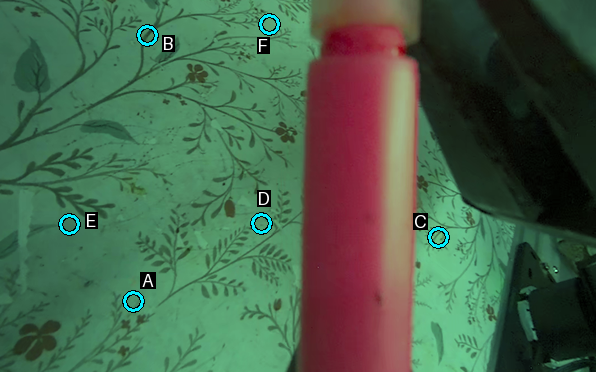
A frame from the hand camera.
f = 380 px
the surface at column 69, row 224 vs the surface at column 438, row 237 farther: The surface at column 438, row 237.
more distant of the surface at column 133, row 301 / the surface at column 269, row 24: The surface at column 269, row 24.
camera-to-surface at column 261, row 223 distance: 0.251 m.
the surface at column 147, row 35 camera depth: 0.255 m.
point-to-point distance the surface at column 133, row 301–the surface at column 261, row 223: 0.082 m.
